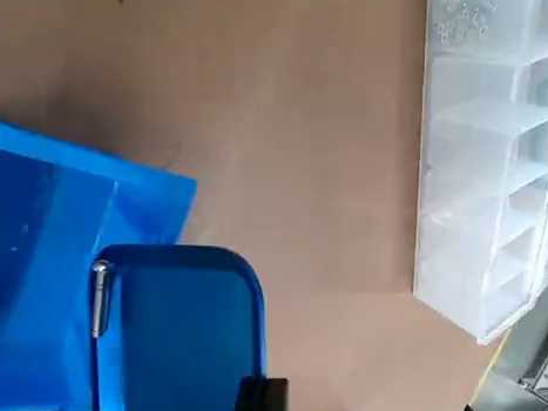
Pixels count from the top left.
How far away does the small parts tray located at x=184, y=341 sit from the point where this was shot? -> 0.164 meters
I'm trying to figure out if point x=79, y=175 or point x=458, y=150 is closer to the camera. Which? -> Point x=79, y=175
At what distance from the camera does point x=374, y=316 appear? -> 0.507 meters
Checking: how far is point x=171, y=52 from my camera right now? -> 0.289 meters
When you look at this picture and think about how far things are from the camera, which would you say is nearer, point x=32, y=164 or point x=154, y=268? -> Point x=154, y=268
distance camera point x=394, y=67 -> 0.399 meters
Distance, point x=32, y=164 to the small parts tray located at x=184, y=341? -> 0.160 meters
